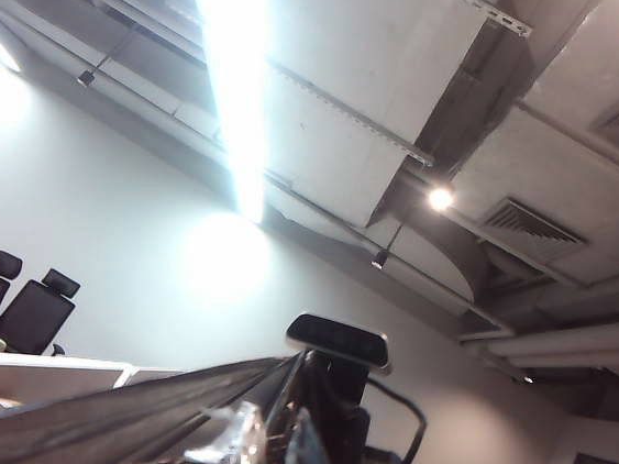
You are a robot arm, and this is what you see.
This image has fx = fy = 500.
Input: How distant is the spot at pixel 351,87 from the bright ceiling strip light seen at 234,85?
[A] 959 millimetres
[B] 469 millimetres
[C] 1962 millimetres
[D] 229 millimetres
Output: A
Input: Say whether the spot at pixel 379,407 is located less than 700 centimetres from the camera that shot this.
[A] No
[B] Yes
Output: B
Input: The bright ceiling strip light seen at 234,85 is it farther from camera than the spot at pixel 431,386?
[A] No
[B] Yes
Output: A
